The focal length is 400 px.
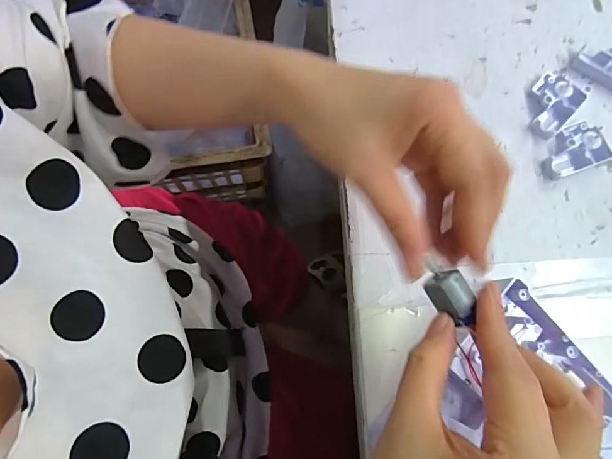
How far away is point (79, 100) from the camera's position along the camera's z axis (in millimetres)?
286

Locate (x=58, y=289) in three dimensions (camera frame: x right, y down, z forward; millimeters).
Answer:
(-150, 36, 238)

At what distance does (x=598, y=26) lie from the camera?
33.9 cm

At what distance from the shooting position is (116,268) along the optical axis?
26.3 cm

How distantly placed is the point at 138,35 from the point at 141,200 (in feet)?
0.792

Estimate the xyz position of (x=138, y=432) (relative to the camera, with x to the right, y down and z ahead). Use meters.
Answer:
(-0.103, 0.125, 0.243)

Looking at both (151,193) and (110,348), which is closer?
(110,348)

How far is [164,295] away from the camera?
0.280 m

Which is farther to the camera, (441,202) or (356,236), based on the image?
(356,236)

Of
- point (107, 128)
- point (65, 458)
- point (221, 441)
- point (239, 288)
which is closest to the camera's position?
point (65, 458)

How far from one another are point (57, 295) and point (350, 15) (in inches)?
11.87

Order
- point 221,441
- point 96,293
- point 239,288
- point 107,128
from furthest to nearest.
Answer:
point 239,288, point 221,441, point 107,128, point 96,293

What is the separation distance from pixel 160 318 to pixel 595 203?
325mm

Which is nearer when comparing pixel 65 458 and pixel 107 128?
pixel 65 458

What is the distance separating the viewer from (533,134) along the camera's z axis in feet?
1.025

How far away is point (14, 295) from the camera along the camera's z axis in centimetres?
21.9

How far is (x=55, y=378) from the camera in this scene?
0.773 feet

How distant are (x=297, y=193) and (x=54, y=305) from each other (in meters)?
0.730

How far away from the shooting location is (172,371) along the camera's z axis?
0.269m

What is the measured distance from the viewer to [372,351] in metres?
0.267

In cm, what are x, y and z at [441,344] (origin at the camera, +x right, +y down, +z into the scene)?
(6.2, 5.3, 18.7)

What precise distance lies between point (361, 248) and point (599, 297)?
6.57 inches

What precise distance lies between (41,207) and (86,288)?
0.184 feet
